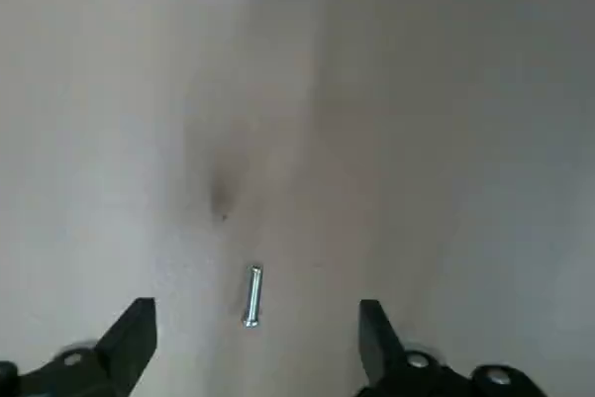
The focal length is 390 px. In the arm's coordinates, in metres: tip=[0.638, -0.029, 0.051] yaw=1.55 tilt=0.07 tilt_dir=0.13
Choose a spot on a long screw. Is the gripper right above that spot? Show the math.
Long screw: pixel (250, 295)
Where the gripper would land: (265, 257)
Offset right in the image ≈ -0.008 m
Offset up in the image ≈ -0.022 m
Image right, in the arm's axes = (cos(yaw), sin(yaw)) = (cos(1.55), sin(1.55)) = (0.021, 1.000)
Image up, in the arm's axes = (-sin(yaw), cos(yaw)) = (-1.000, 0.021)
Move = offset right × image right + offset up × image up = -0.008 × (0.021, 1.000) + (-0.022) × (-1.000, 0.021) = (0.022, -0.008) m
Target = tip + move = (0.638, -0.029) + (0.022, -0.008) = (0.660, -0.037) m
Distance to move = √(0.022² + (-0.008)²) = 0.023 m
Lined up (within 0.02 m)? 0.023 ≥ 0.02, so no
